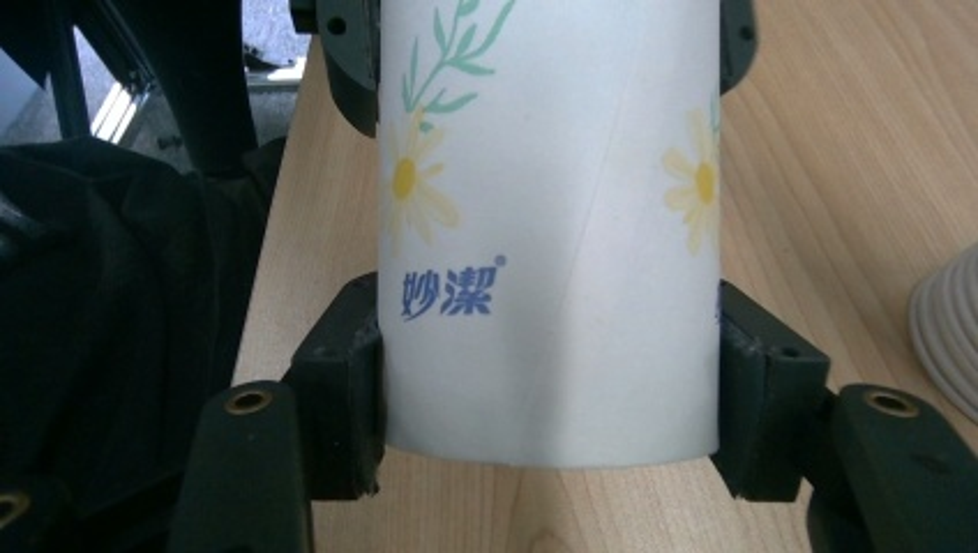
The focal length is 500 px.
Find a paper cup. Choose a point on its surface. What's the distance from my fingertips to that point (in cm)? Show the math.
Where the fingertips would meet: at (527, 305), depth ≈ 11.2 cm
Paper cup: at (547, 137), depth ≈ 6.6 cm
Forward = object depth − fingertip depth = 6.6 − 11.2 = -4.6 cm
Right of the fingertips ≈ -0.1 cm
Down from the fingertips ≈ -2.5 cm
Straight-line distance = √(forward² + right² + down²) = √((-4.6)² + (-0.1)² + (-2.5)²) = 5.2 cm
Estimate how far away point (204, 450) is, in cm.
5.8
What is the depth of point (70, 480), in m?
0.20
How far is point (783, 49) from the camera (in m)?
0.27
